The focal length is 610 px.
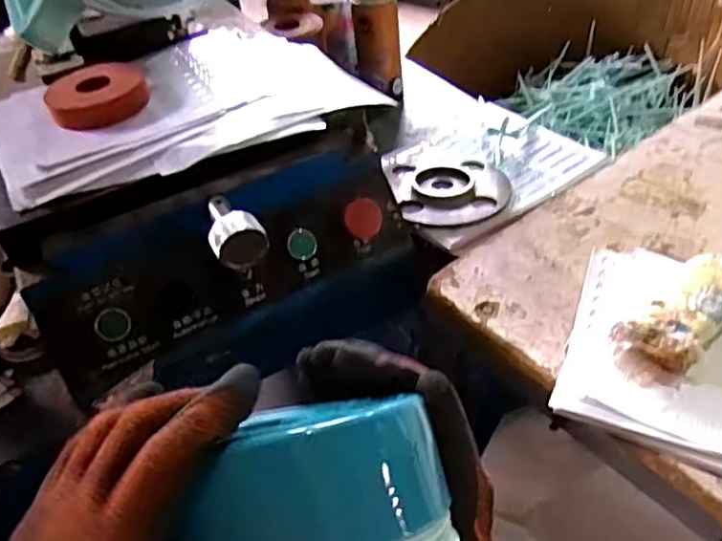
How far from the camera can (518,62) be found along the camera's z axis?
1.307 meters

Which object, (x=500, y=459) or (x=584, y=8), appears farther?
(x=584, y=8)

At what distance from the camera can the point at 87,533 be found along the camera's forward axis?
203mm

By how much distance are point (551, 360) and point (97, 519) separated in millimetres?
397

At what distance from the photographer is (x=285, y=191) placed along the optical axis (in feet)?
1.906

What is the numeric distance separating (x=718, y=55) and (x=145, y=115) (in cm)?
108.7

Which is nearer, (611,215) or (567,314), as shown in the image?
(567,314)

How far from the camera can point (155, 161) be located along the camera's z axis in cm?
56.5

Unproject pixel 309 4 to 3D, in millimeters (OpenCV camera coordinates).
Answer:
(-77, -399, 921)

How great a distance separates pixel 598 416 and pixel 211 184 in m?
0.383

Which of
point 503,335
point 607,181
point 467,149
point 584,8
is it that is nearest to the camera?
point 503,335

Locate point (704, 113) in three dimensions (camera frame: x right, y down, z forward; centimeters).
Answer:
(45.1, -20.7, 79.6)

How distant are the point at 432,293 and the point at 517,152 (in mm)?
279

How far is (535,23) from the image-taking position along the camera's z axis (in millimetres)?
1245

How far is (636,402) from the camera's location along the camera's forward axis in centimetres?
46.2

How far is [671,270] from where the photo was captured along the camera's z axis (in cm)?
55.1

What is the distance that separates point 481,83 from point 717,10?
0.451 metres

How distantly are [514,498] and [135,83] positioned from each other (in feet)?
1.865

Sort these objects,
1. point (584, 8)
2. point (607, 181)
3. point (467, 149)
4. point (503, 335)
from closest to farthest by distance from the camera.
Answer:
1. point (503, 335)
2. point (607, 181)
3. point (467, 149)
4. point (584, 8)

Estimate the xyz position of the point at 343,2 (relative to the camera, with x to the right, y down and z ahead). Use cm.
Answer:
(-2.7, -42.4, 97.2)

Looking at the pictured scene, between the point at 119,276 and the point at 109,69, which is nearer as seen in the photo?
the point at 119,276

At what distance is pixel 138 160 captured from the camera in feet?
1.868

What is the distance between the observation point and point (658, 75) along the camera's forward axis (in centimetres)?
120.0
